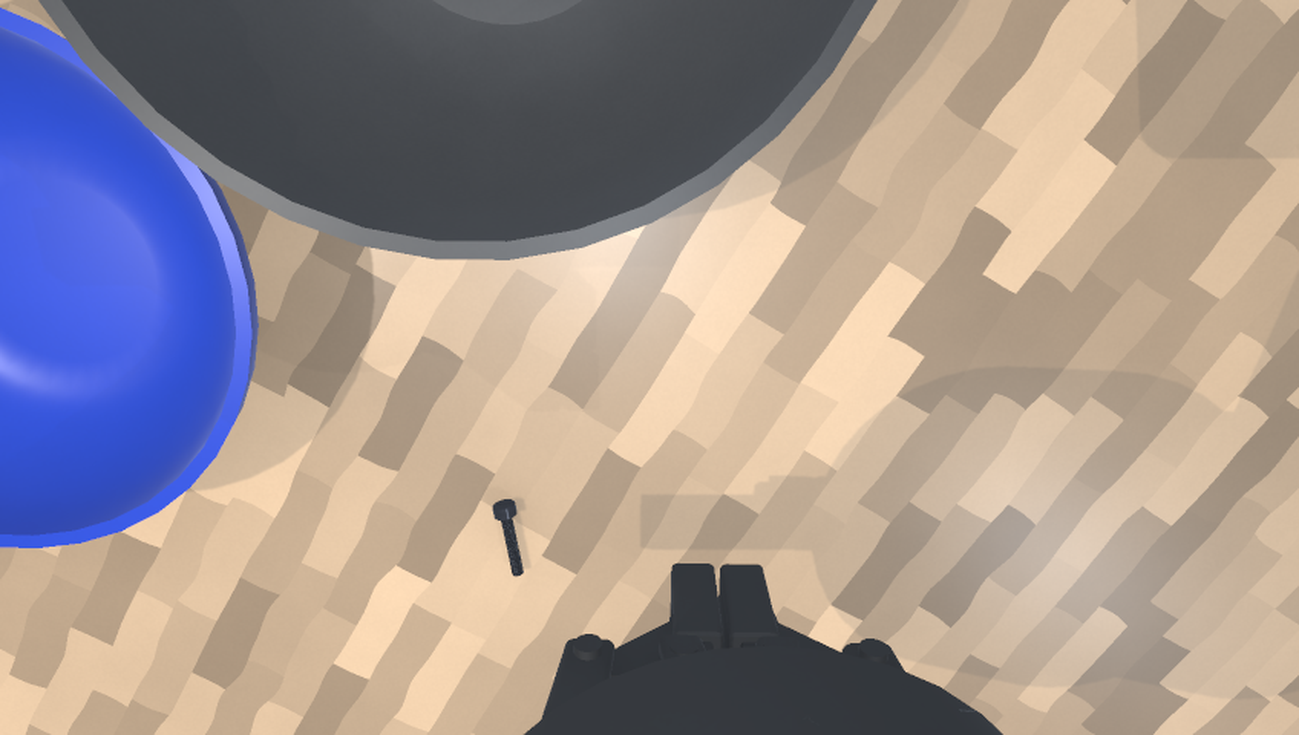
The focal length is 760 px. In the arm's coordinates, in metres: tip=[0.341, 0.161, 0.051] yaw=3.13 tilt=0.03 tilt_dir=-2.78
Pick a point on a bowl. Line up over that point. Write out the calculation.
Bowl: at (106, 305)
Going straight down, the gripper lands at: (697, 490)
Error right in the picture ≈ -0.134 m
Error up in the picture ≈ 0.047 m
Picture right, in the arm's axes = (cos(yaw), sin(yaw)) = (cos(3.13), sin(3.13)) = (-1.000, 0.012)
Picture up, in the arm's axes = (-sin(yaw), cos(yaw)) = (-0.012, -1.000)
Move = error right × picture right + error up × picture up = -0.134 × (-1.000, 0.012) + 0.047 × (-0.012, -1.000) = (0.133, -0.049) m
Goal = tip + move = (0.341, 0.161) + (0.133, -0.049) = (0.474, 0.112) m
Length of the move = √(0.133² + (-0.049)²) = 0.142 m
Lined up already (within 0.02 m)? 0.142 ≥ 0.02, so no
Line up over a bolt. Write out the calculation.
Bolt: at (506, 518)
Going straight down, the gripper lands at: (697, 490)
Error right in the picture ≈ -0.046 m
Error up in the picture ≈ -0.006 m
Picture right, in the arm's axes = (cos(yaw), sin(yaw)) = (cos(3.13), sin(3.13)) = (-1.000, 0.012)
Picture up, in the arm's axes = (-sin(yaw), cos(yaw)) = (-0.012, -1.000)
Move = error right × picture right + error up × picture up = -0.046 × (-1.000, 0.012) + (-0.006) × (-0.012, -1.000) = (0.046, 0.005) m
Goal = tip + move = (0.341, 0.161) + (0.046, 0.005) = (0.387, 0.166) m
Length of the move = √(0.046² + 0.005²) = 0.046 m
Lined up already (within 0.02 m)? 0.046 ≥ 0.02, so no
